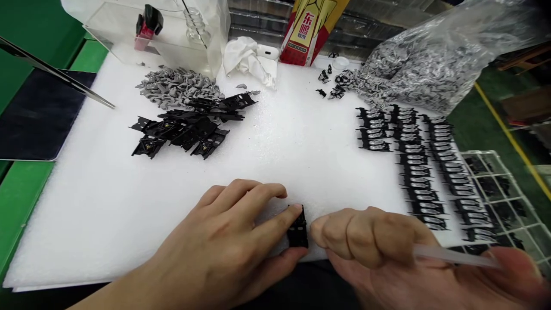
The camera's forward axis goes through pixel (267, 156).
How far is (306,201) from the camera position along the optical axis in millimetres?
177

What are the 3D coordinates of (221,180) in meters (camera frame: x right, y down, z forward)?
(-0.056, 0.039, 0.166)

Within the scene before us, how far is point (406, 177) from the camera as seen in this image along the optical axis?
0.671 ft

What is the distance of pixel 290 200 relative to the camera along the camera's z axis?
0.174 m

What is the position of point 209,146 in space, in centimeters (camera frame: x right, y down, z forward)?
(-6.9, -1.5, 16.5)

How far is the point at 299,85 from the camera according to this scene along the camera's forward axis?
23.2cm

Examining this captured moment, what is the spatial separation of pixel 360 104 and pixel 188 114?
0.274m

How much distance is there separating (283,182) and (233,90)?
0.194 meters

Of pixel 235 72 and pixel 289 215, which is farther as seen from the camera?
pixel 235 72

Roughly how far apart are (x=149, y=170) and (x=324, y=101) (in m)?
0.284

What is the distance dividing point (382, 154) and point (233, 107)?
0.241m

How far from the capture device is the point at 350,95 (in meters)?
0.243

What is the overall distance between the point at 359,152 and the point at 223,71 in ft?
0.884

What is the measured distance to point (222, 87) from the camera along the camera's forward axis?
20.6 cm

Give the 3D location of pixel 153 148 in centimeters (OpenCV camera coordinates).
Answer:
(-13.2, -1.2, 15.9)

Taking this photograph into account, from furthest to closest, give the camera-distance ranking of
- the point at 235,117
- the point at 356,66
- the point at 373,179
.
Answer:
the point at 356,66, the point at 373,179, the point at 235,117

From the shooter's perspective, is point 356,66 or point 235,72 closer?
point 235,72

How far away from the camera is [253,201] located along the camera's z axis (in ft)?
0.389

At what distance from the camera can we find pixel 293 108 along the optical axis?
0.218 m

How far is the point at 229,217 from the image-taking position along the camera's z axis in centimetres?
11.1

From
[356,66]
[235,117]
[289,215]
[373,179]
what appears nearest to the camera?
[289,215]

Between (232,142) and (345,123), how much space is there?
0.186m
